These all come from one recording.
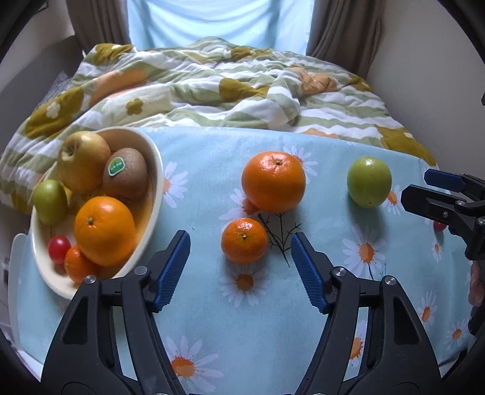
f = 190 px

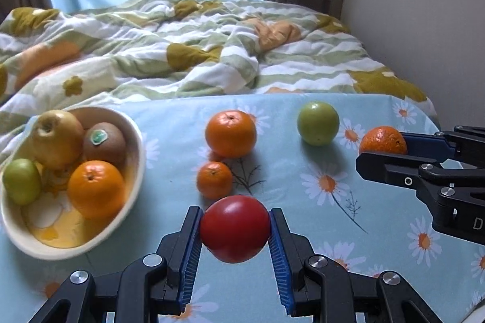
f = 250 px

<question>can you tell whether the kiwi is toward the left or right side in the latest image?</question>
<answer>left</answer>
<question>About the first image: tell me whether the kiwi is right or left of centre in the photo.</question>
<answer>left</answer>
